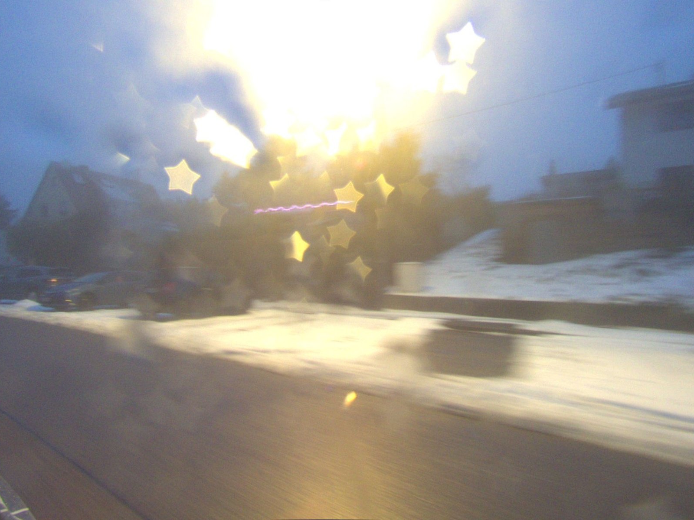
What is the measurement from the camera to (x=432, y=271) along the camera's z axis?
1545 cm

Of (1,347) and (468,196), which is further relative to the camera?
(468,196)

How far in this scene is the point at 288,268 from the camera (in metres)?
15.2

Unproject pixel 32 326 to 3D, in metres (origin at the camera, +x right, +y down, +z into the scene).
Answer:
(-8.54, 1.75, 11.38)

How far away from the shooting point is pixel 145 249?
20.3 m

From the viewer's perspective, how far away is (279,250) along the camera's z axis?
1856 cm

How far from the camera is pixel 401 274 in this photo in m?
13.5

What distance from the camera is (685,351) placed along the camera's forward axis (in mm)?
7686

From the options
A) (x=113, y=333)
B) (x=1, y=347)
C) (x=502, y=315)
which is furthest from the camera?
(x=502, y=315)

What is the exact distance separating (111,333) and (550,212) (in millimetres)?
12974

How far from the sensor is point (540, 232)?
14215 mm

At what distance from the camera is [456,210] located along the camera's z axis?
22.1m

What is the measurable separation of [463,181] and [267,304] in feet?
40.6

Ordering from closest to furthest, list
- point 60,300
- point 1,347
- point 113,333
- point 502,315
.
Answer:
point 1,347 < point 113,333 < point 502,315 < point 60,300

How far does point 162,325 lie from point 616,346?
987cm

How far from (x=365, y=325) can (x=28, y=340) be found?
766 centimetres

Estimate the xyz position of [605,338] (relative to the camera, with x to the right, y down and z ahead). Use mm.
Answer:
(5069, 1499, 8755)

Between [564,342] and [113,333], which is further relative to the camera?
[113,333]

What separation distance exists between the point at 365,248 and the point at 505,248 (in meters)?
4.91

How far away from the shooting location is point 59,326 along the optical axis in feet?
35.4

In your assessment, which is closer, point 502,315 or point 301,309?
point 502,315

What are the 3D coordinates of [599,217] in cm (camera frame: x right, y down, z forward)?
(752, -124, 1328)

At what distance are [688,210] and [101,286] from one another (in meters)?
18.8
